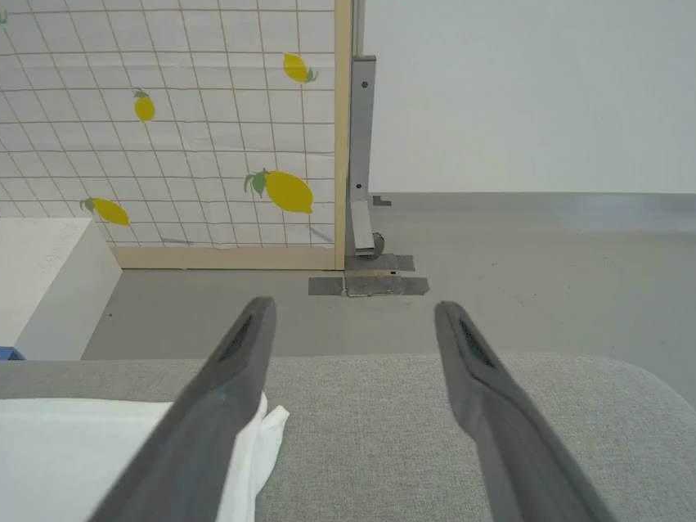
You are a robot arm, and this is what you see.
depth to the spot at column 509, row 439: 7.0 centimetres.
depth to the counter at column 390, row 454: 25.6 centimetres.
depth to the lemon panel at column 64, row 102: 59.7 centimetres.
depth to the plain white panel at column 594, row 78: 75.5 centimetres.
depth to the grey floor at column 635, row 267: 89.0 centimetres.
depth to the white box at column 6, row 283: 63.5 centimetres.
